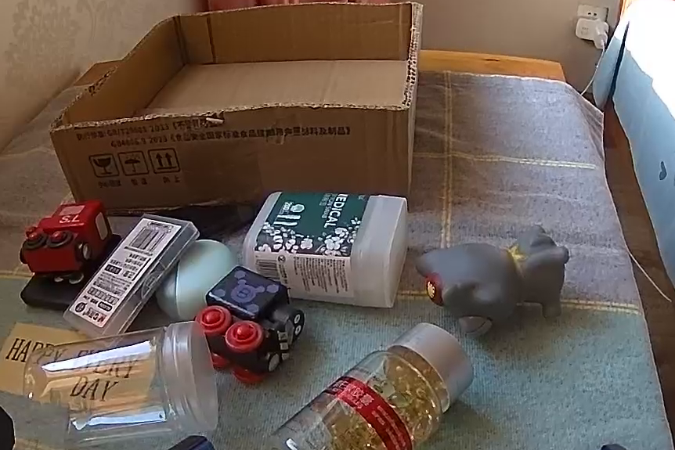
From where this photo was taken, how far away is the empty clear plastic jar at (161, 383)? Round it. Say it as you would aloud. twenty-four centimetres
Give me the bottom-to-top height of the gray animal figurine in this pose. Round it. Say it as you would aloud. four centimetres
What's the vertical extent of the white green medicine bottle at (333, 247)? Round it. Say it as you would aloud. four centimetres
